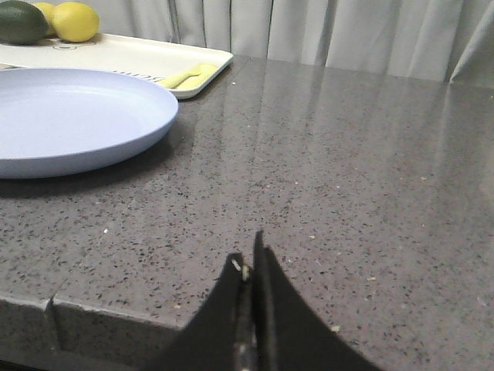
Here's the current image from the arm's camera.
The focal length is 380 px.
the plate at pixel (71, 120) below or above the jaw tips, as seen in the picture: above
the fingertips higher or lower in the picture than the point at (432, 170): lower
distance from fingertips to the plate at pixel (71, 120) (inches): 12.6
